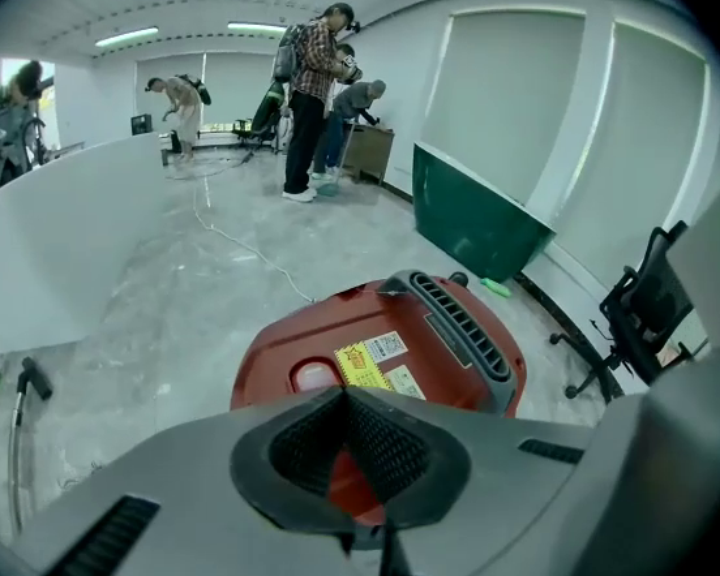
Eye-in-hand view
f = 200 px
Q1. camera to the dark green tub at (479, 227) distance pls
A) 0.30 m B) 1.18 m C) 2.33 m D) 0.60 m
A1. B

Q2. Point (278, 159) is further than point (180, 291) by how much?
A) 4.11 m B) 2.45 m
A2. B

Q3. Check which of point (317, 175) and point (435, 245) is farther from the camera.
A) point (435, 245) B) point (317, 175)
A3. B

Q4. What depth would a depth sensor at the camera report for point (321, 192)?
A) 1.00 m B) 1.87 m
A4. B

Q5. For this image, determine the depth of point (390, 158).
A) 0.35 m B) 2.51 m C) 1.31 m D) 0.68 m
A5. B

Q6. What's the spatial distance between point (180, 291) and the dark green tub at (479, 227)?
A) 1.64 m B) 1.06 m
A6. A

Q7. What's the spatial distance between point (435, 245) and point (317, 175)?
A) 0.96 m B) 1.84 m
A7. B

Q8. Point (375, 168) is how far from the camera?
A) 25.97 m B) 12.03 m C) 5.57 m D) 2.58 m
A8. D

